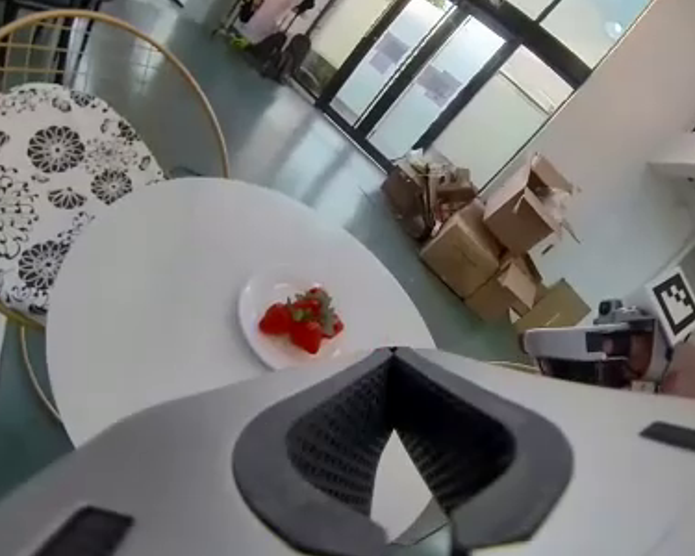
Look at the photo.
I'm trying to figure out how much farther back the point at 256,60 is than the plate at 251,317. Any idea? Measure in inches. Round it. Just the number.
108
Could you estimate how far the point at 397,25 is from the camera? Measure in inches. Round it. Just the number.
106
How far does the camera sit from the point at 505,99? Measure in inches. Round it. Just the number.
101
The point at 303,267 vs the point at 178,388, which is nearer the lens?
point at 178,388
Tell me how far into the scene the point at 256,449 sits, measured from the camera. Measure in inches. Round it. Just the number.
2
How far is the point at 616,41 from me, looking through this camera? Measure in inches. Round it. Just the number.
63
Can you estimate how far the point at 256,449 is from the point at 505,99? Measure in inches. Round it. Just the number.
149
